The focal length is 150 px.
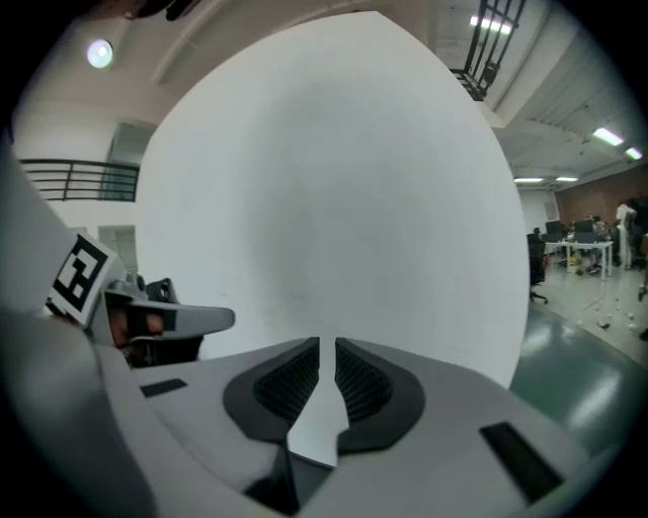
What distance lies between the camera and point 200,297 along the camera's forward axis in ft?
1.820

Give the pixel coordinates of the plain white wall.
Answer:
[324, 202]

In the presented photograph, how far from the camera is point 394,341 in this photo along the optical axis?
0.890ft

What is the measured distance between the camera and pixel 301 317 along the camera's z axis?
0.351 metres

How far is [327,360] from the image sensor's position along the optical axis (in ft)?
1.110

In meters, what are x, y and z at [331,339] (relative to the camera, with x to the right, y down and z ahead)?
(0.014, 0.171, 0.325)

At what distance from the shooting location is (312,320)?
33.9cm

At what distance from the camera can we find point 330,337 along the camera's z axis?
0.326 meters

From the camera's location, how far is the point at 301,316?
0.350m

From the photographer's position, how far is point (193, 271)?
557 millimetres
